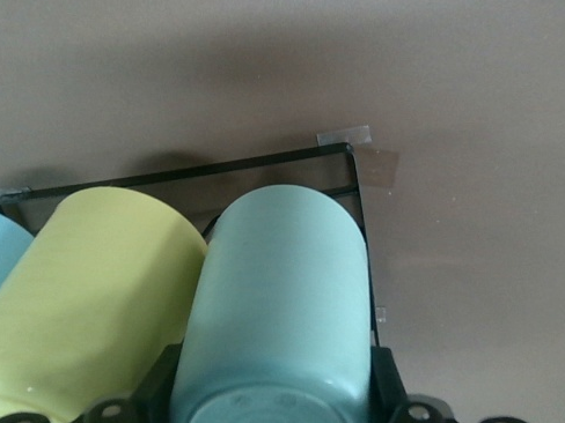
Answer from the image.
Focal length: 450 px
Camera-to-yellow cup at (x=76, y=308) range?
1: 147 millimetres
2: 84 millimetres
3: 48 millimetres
1
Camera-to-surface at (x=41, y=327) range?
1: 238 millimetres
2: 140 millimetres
2
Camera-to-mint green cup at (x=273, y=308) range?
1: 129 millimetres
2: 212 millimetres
1
